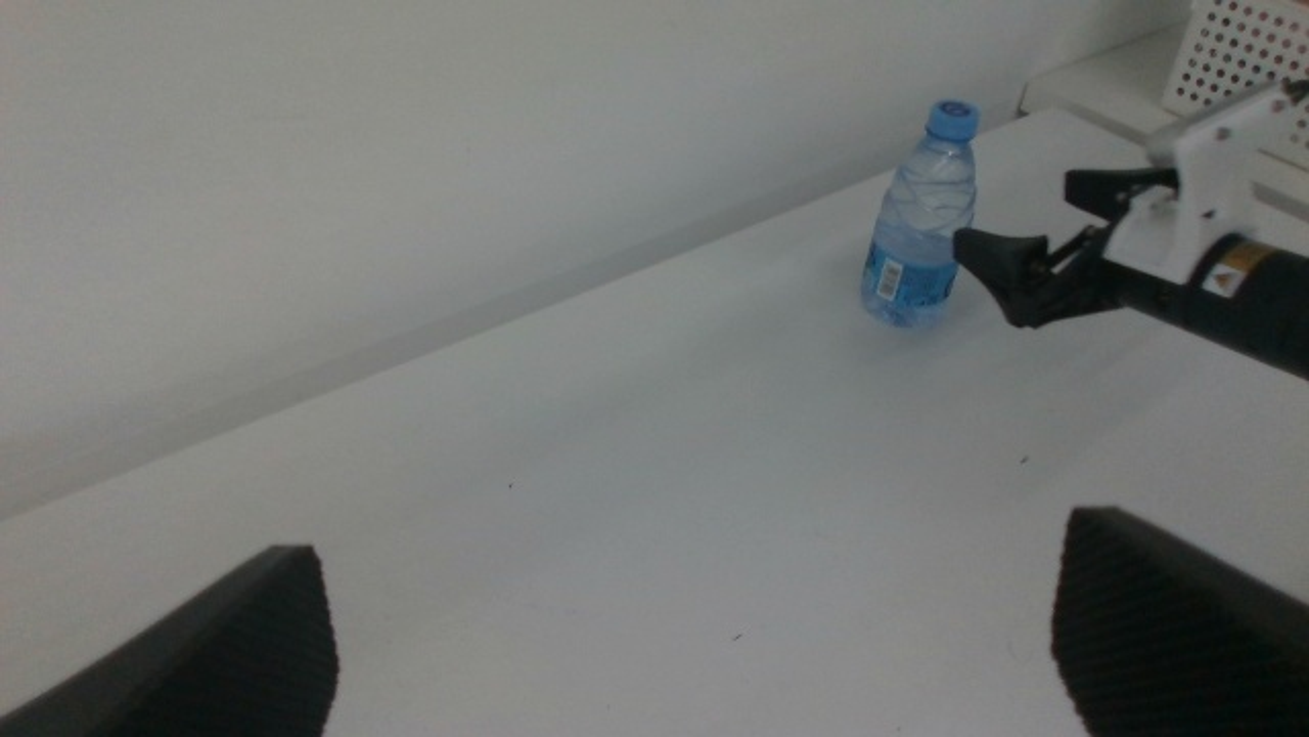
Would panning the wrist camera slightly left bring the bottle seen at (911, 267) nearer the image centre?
no

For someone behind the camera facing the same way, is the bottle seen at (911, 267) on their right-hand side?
yes

